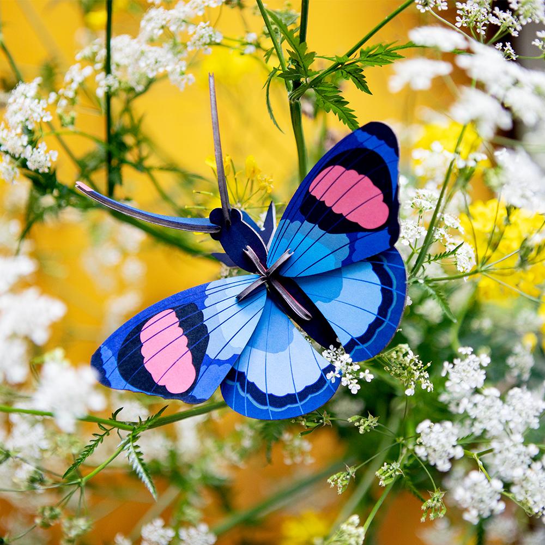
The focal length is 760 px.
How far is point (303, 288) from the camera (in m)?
0.31
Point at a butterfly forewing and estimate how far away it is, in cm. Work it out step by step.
Position in the image: (343, 205)
Edge pixels: (291, 276), (394, 134)
Size in pixels = √((394 - 291)² + (276 - 134)²) = 175 px
True size ≈ 6.7 cm
Distance from the camera = focal length · true size / size in pixels = 760 · 6.7 / 175 = 29.1 cm
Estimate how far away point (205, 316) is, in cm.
30.4
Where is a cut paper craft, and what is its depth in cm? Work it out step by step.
Position in the image: (278, 291)
Edge pixels: (144, 392), (395, 193)
Size in pixels = √((395 - 144)² + (392 - 193)²) = 320 px
True size ≈ 12.6 cm
Distance from the camera = focal length · true size / size in pixels = 760 · 12.6 / 320 = 29.9 cm
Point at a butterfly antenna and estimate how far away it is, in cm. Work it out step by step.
Position in the image: (219, 153)
Edge pixels: (209, 73), (226, 224)
Size in pixels = √((226 - 209)² + (224 - 73)²) = 152 px
True size ≈ 5.8 cm
Distance from the camera = focal length · true size / size in pixels = 760 · 5.8 / 152 = 29.0 cm
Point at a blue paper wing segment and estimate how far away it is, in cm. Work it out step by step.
Position in the image: (182, 341)
Edge pixels: (102, 382), (264, 299)
Size in pixels = √((264 - 102)² + (382 - 299)²) = 182 px
True size ≈ 7.2 cm
Distance from the camera = focal length · true size / size in pixels = 760 · 7.2 / 182 = 30.1 cm
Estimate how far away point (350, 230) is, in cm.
29.2
